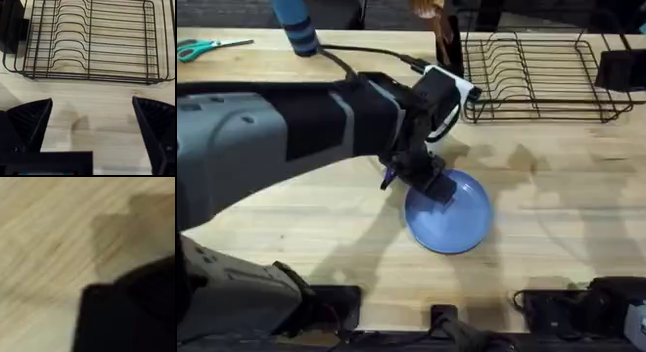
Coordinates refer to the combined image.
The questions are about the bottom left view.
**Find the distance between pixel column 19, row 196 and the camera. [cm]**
Approximately 19.5cm

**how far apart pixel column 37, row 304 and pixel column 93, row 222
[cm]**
Approximately 5.2cm

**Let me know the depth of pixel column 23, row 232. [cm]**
Approximately 20.3cm

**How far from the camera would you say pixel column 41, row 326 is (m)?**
Approximately 0.227m

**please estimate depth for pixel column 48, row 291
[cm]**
Approximately 21.7cm

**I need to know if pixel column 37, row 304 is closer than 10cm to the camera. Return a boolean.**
False

